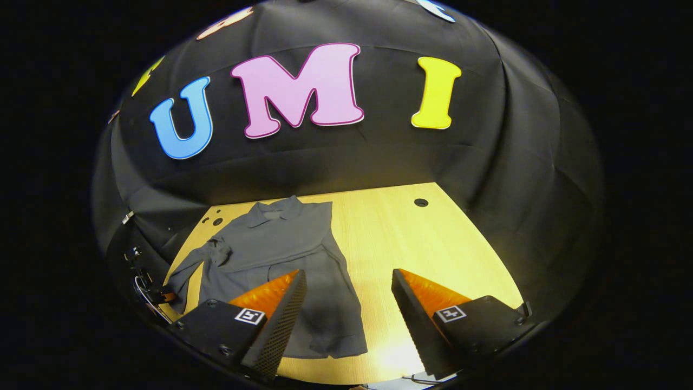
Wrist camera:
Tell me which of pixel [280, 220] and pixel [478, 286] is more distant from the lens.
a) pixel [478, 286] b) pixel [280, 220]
b)
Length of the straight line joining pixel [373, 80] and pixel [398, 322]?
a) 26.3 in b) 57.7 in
a)
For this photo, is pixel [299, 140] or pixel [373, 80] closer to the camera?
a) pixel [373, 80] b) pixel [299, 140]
a)
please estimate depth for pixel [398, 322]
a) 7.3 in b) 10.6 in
b)
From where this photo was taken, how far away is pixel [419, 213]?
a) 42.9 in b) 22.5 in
b)
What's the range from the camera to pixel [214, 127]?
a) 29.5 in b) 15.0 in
b)
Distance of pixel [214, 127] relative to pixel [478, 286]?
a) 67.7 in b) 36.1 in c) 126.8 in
b)
